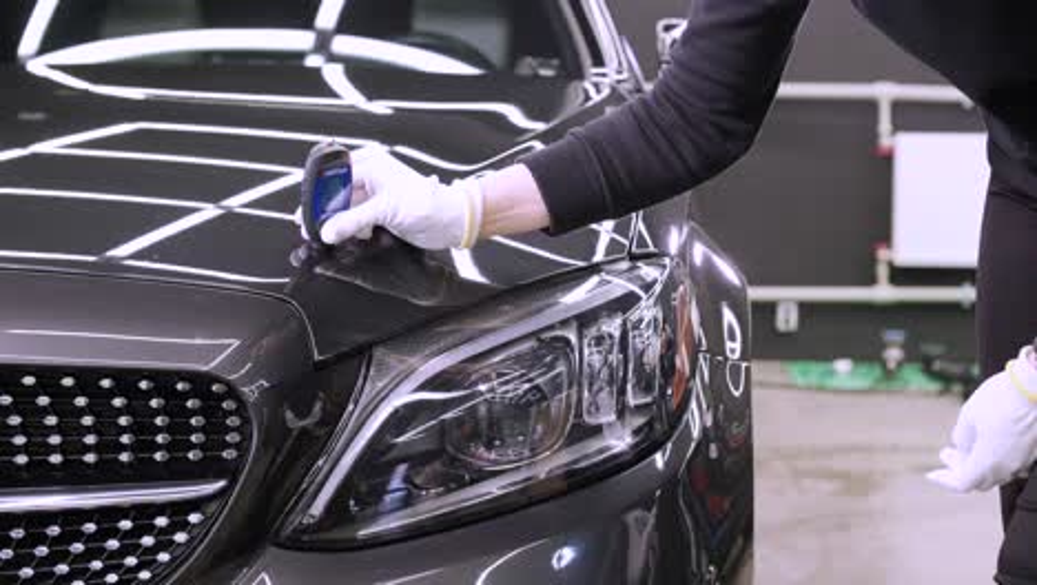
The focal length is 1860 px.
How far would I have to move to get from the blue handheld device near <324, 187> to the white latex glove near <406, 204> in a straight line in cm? 10 centimeters
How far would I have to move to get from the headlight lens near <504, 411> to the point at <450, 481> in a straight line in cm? 10 centimeters
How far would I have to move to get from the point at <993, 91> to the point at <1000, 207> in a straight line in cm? 25 centimeters
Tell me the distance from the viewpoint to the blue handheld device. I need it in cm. 210 centimeters
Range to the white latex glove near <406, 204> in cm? 209 centimeters
